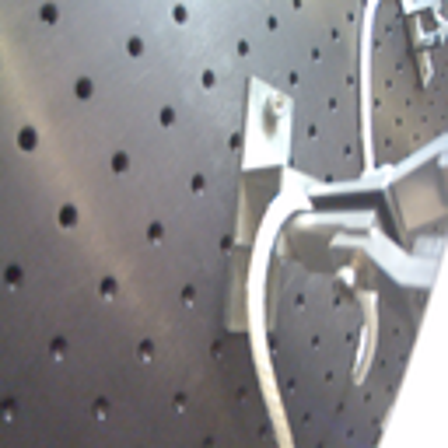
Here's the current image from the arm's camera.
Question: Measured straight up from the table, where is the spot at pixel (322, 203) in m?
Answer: 0.043 m

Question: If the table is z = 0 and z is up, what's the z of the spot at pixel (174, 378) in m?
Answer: 0.000 m

